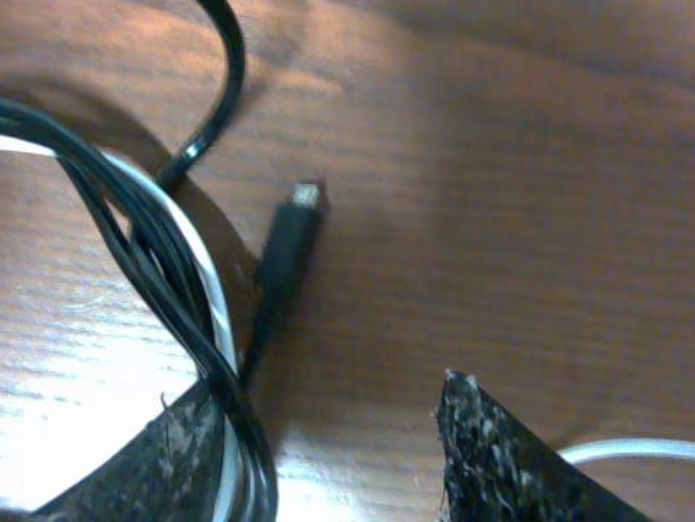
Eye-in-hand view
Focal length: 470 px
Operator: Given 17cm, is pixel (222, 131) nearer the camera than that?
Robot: yes
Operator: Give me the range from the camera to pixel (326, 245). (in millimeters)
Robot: approximately 121mm
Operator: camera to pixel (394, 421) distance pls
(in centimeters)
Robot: approximately 12.1cm
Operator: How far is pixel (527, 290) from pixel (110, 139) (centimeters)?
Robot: approximately 11.5cm
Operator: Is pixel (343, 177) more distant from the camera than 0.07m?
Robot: yes
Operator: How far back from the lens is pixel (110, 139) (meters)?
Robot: approximately 0.118m
